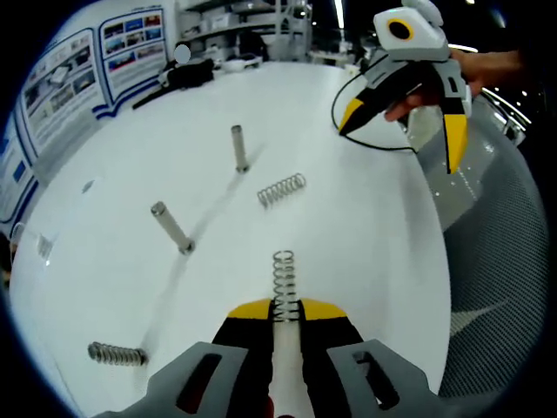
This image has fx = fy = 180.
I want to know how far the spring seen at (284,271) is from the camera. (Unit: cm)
14.3
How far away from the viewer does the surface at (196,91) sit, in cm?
53.0
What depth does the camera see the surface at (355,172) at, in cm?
22.2
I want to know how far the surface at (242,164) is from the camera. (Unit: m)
0.210
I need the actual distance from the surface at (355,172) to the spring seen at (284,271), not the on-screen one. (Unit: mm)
157
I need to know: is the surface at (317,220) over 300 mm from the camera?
no
